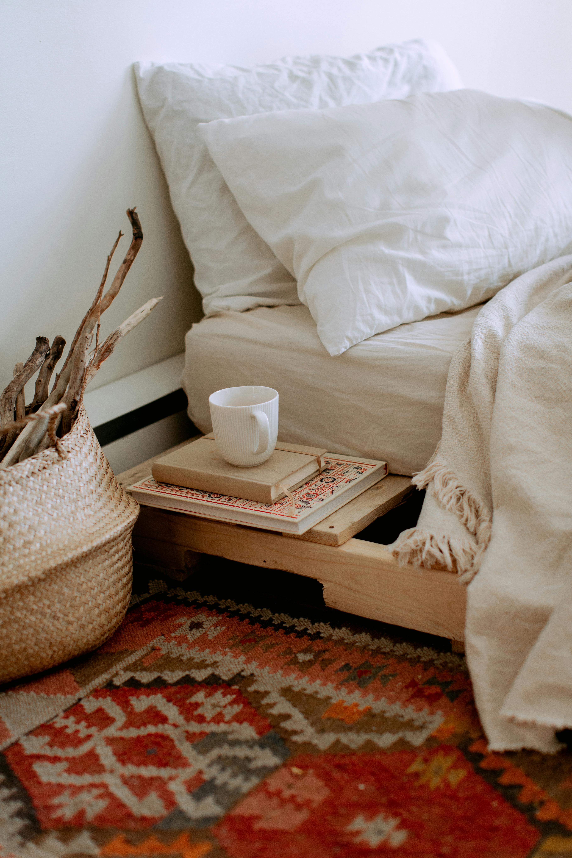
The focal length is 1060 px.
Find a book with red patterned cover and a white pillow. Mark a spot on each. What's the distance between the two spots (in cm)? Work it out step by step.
Book with red patterned cover: at (279, 512), depth ≈ 161.6 cm
White pillow: at (248, 94), depth ≈ 208.3 cm
Difference across the image ≈ 78.7 cm
Depth difference = 208.3 − 161.6 = 46.7 cm
Distance = √(difference across the image² + depth difference²) = √(78.7² + 46.7²) = 91.5 cm
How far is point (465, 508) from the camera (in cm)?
156.0
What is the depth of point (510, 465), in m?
1.516
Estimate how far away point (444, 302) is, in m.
1.878
